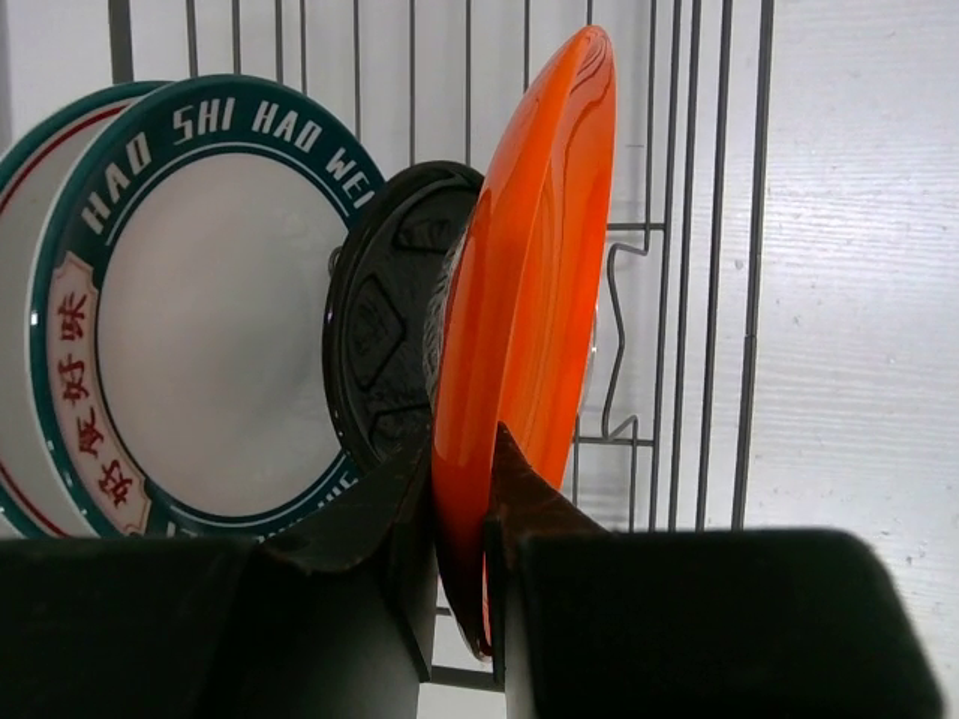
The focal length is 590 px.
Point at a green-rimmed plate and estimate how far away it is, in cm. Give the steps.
Location: (198, 223)
Edges: (181, 525), (219, 76)
Span in pixels = √((219 - 181)² + (525 - 76)²) = 451 px
True span ≈ 15.5 cm
Depth = focal length × true span / span in pixels = 590 × 15.5 / 451 = 20.3 cm
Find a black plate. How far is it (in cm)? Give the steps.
Location: (387, 265)
Edges: (356, 463), (421, 163)
Span in pixels = √((421 - 356)² + (463 - 163)²) = 307 px
True span ≈ 11.6 cm
Depth = focal length × true span / span in pixels = 590 × 11.6 / 307 = 22.3 cm
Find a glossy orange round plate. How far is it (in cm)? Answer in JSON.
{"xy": [501, 280], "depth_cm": 9.5}
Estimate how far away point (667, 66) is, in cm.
29.8
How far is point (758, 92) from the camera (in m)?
0.291
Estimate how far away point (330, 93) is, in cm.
32.9
